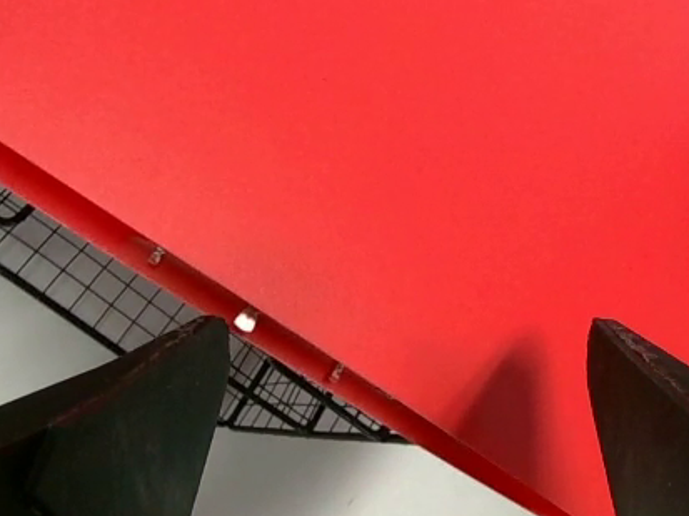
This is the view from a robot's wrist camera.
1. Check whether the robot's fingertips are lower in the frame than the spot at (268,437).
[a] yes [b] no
b
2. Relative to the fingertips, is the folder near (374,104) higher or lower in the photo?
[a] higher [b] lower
a
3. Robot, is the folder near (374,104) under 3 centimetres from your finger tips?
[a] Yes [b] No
b
